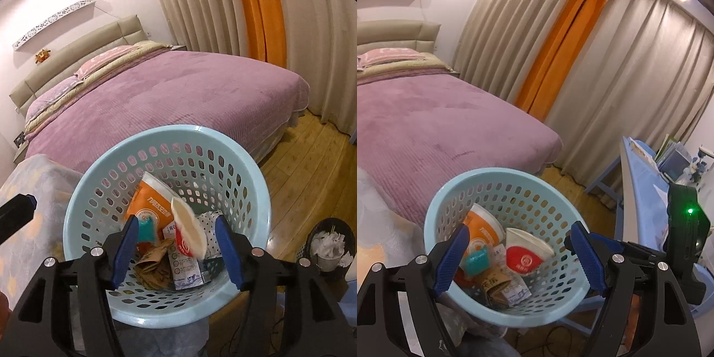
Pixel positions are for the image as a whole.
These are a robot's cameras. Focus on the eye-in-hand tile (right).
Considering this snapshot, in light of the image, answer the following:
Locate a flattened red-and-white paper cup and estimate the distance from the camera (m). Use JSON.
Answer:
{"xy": [526, 254], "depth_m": 0.287}

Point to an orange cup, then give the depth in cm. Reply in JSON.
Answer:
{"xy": [481, 229], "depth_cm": 29.3}

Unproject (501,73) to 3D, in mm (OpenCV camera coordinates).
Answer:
(-364, -1232, 1684)

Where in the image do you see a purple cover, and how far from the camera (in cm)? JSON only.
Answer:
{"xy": [410, 123], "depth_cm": 54.7}

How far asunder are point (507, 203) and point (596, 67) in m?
1.585

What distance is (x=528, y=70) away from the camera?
1.546m

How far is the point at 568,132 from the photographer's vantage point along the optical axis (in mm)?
1690

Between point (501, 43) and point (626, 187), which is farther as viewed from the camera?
point (501, 43)

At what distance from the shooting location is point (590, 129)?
1542 millimetres

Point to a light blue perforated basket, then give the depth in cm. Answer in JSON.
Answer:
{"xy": [438, 212], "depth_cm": 19.2}

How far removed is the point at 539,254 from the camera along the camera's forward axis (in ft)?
0.920

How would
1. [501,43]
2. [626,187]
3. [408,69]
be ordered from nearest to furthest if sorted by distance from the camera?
[626,187], [408,69], [501,43]

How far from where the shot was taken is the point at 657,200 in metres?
0.568

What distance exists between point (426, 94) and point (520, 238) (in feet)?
3.460

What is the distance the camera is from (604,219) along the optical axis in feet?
5.437

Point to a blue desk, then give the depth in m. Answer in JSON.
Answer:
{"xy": [644, 187], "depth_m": 0.603}

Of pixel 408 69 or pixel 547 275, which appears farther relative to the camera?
pixel 408 69

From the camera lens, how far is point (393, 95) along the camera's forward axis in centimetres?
65.6

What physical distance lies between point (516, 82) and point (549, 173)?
1.071 m

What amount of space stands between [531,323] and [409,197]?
400 millimetres

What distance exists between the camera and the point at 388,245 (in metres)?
0.116

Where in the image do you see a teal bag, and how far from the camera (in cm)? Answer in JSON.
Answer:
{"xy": [477, 260], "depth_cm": 26.3}

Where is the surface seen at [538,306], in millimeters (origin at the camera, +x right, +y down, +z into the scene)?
(9, 207, 219)
